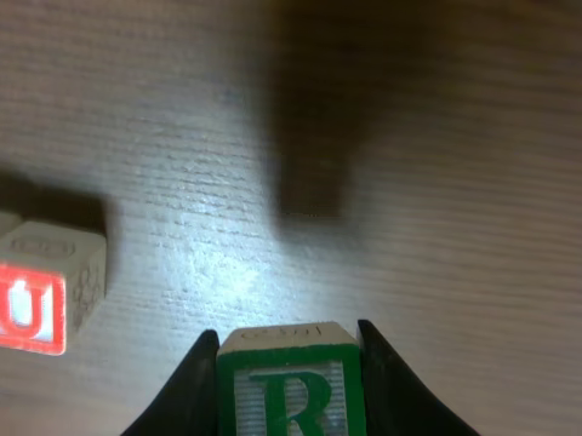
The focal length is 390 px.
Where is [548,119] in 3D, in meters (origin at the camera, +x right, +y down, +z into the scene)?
(0.082, -0.031, 0.126)

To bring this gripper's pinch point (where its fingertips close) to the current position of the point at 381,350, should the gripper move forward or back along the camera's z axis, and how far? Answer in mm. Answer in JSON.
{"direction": "back", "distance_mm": 17}

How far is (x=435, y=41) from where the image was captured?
118mm

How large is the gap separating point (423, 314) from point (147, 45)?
0.445 feet

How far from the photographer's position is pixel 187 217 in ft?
0.454

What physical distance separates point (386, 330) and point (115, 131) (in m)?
0.123

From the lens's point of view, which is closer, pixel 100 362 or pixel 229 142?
pixel 229 142

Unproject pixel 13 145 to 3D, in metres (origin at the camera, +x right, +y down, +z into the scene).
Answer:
(-0.094, -0.024, 0.128)

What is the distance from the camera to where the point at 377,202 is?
0.447 feet

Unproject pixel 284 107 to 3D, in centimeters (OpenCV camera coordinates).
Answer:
(-0.2, -3.5, 12.4)

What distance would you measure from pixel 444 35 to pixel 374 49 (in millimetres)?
21

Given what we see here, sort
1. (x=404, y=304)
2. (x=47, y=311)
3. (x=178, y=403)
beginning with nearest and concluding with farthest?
1. (x=178, y=403)
2. (x=47, y=311)
3. (x=404, y=304)

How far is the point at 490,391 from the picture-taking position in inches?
6.61

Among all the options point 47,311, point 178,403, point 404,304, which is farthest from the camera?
point 404,304

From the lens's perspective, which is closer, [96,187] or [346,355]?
[346,355]

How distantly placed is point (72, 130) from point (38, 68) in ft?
0.068

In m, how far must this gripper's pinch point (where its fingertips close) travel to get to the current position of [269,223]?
0.055

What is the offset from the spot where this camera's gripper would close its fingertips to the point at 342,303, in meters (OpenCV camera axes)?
(0.023, -0.002, 0.057)

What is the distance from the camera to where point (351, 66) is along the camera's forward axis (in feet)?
0.394

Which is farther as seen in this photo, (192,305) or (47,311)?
(192,305)

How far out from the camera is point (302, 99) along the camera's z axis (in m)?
0.124

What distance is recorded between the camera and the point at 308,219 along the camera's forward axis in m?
0.139

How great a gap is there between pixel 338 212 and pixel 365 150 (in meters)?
0.023

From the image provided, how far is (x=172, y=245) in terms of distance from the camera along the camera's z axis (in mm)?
142

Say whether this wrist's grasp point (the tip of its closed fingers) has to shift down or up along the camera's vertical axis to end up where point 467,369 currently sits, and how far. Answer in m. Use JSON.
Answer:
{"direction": "down", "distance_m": 0.028}

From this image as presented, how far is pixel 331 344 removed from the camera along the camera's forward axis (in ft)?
0.258

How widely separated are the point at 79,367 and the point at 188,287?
0.065 metres
